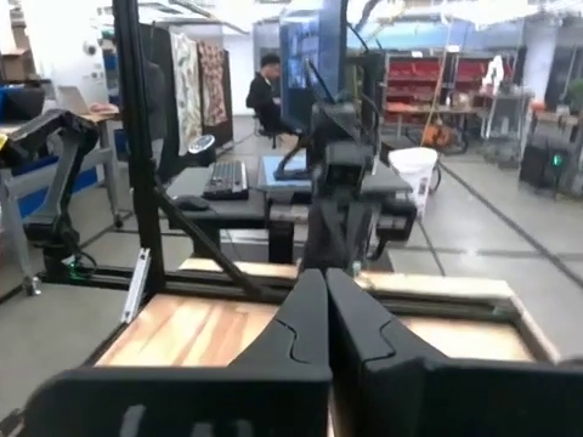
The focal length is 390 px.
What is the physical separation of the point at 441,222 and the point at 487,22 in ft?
9.303

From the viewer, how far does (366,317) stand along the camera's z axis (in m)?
0.076

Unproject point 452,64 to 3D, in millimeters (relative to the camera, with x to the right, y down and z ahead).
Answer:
(2042, -1953, 5046)

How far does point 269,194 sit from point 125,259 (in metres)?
2.122

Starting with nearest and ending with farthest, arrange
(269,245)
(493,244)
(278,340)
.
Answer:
(278,340) → (269,245) → (493,244)

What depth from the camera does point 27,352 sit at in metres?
1.925

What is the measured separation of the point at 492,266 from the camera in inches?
114.74

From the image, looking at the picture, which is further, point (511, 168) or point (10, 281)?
point (511, 168)

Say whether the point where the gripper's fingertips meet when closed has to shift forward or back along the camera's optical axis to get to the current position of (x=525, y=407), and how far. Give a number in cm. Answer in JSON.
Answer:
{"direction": "back", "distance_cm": 7.4}

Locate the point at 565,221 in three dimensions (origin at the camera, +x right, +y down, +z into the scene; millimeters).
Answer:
(2630, 30, 3820)

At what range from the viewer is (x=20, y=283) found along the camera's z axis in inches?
97.83

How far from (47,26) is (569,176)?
18.583 ft

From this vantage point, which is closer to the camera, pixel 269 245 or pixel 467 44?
pixel 269 245

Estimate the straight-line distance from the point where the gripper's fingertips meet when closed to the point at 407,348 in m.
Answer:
0.046

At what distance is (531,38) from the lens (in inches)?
184.77

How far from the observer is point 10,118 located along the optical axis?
110.97 inches

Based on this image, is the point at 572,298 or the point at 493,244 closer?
the point at 572,298

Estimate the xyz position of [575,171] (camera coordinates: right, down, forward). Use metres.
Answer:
(3.177, -0.524, 4.462)

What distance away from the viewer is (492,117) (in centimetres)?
512.5

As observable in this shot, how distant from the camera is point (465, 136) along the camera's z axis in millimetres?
5287

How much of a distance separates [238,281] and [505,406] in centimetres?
81.2

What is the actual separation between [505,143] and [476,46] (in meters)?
1.268

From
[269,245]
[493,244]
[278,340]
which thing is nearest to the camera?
[278,340]

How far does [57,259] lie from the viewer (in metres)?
0.874

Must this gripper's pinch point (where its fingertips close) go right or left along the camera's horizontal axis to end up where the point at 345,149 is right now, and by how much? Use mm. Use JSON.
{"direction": "right", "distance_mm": 60}

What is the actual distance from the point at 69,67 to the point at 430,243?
379.1 centimetres

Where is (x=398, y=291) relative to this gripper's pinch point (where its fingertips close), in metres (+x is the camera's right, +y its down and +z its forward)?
(0.226, 0.141, 0.754)
